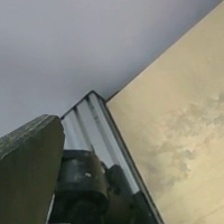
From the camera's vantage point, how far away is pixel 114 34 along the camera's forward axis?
33.76 inches

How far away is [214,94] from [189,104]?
4.4 centimetres

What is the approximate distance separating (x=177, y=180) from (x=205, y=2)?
355 mm

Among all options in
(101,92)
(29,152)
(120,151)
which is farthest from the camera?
(101,92)

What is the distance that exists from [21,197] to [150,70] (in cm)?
73.8

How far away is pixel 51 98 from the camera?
90.1 centimetres

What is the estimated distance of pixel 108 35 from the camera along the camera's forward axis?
0.856 metres

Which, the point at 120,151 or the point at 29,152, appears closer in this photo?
the point at 29,152

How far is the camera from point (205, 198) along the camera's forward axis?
2.084ft

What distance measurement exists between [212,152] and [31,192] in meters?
0.559

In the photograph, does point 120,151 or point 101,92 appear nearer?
point 120,151

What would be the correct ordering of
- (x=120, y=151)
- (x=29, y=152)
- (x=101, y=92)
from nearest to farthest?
(x=29, y=152)
(x=120, y=151)
(x=101, y=92)

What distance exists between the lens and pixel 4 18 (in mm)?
794

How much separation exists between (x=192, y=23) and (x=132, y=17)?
0.118 m

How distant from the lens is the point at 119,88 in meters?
0.925

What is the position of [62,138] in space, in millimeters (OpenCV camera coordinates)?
(-15, 8, 160)

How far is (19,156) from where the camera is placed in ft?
0.402

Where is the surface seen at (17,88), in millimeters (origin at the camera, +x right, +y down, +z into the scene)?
(-155, -41, 873)

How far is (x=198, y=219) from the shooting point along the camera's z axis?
62.6 cm

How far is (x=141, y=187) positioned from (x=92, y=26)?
293 millimetres

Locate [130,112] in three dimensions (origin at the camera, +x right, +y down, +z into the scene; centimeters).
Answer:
(3.4, 0.0, 82.9)

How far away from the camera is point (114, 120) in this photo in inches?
33.32
